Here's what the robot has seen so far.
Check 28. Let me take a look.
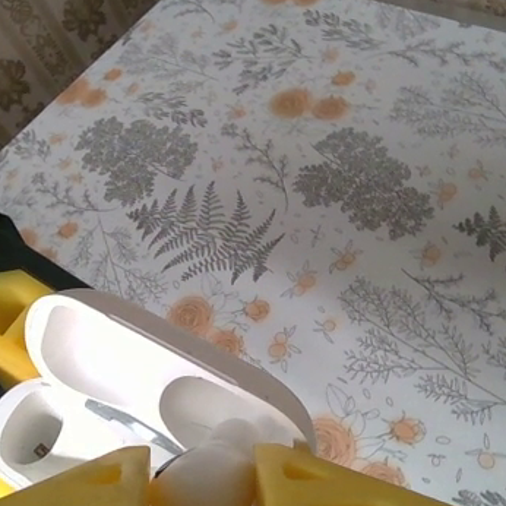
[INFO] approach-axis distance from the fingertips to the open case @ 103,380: 2 centimeters
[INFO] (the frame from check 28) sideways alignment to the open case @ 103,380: Left 2 centimeters
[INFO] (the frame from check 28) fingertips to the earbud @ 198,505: 1 centimeter
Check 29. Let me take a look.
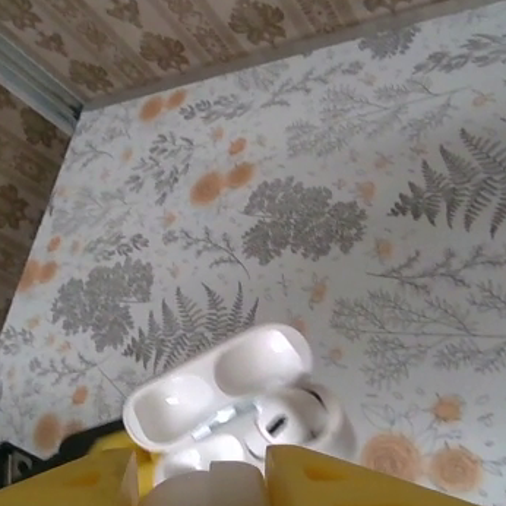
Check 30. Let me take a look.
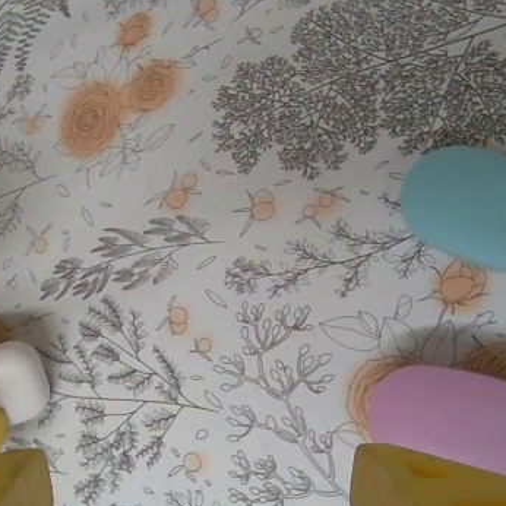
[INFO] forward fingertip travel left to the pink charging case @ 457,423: 9 centimeters
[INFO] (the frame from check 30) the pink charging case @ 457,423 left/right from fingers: Right 9 centimeters
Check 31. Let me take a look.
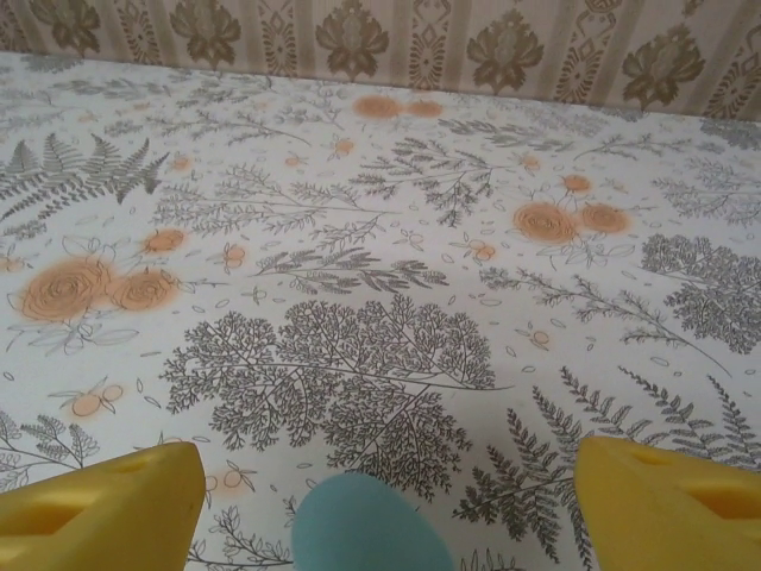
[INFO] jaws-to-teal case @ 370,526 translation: Left 1 centimeter / down 6 centimeters / forward 3 centimeters
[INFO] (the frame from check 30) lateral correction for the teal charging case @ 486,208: Right 11 centimeters
